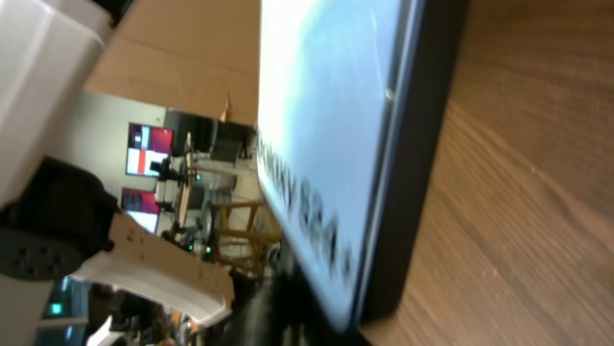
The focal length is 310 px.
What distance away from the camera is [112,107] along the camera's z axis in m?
3.417

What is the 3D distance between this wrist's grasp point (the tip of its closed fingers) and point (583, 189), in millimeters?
227

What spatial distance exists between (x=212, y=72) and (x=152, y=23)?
0.170m

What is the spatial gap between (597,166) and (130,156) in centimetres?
303.8

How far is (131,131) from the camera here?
8.839ft

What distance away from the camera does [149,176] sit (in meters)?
2.791

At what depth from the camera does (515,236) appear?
0.812 ft

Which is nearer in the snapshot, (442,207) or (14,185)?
(14,185)

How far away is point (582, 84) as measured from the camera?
22.1 centimetres

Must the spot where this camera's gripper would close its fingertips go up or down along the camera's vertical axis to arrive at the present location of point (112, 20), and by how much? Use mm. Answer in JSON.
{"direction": "up", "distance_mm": 130}

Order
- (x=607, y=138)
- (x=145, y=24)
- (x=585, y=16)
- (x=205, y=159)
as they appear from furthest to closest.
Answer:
(x=205, y=159)
(x=145, y=24)
(x=585, y=16)
(x=607, y=138)

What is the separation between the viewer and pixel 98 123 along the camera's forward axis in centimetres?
333.3

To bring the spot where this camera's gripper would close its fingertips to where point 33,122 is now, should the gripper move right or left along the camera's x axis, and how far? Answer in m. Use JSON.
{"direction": "left", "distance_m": 0.189}

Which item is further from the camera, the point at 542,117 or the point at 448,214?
the point at 448,214

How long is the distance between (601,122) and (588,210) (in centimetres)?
6.0

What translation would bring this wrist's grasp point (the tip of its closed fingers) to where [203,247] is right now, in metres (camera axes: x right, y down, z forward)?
(-0.683, 0.484, 2.023)

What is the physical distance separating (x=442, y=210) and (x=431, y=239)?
34 mm

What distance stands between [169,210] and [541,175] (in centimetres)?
282.7

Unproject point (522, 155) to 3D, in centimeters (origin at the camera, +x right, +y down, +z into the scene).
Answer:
(17.8, -1.3, 25.1)

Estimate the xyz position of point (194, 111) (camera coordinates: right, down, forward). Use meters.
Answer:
(-0.300, -0.164, 0.848)

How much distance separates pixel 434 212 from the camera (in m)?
0.322

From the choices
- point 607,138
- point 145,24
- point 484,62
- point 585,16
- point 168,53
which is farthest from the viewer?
point 168,53

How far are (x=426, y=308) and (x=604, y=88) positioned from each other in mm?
235

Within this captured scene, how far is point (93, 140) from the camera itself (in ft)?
10.760

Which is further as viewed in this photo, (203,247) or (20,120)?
(203,247)

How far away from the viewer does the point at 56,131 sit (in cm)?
22.9

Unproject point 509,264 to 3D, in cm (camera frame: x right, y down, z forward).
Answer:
(16.6, 7.5, 24.8)
